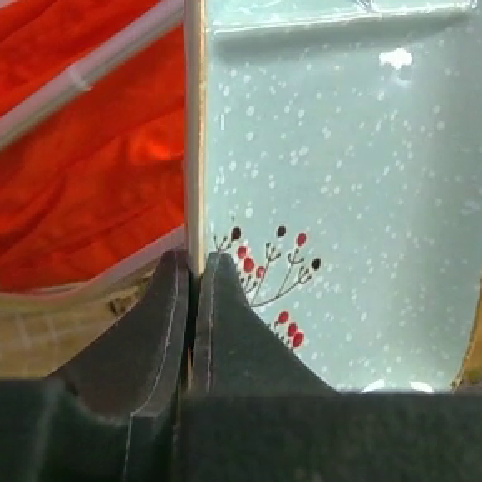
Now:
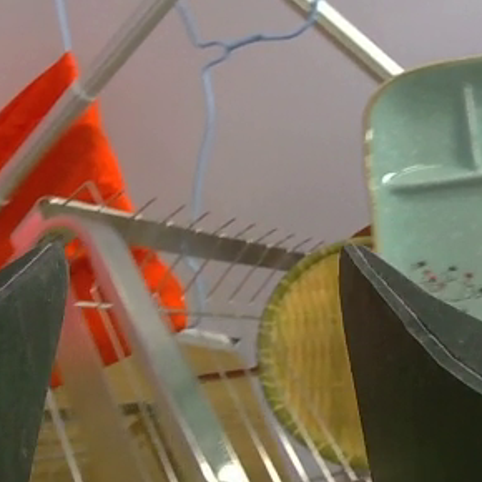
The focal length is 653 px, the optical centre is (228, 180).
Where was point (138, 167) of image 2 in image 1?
hidden
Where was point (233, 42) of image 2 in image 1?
out of view
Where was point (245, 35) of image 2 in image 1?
out of view
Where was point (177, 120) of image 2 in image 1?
out of view
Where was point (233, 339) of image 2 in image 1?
hidden
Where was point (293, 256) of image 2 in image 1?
hidden
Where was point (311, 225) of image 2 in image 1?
hidden
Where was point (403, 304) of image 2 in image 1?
on the gripper
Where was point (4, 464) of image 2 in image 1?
on the gripper
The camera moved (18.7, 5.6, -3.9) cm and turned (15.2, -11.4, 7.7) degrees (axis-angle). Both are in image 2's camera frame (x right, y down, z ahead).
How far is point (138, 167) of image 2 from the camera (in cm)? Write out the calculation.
Match in image 1: hidden, so can't triangulate
Estimated depth ≈ 82.3 cm
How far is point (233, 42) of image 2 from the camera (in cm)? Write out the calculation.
Match in image 1: out of view, so can't triangulate
Estimated depth ≈ 74.7 cm
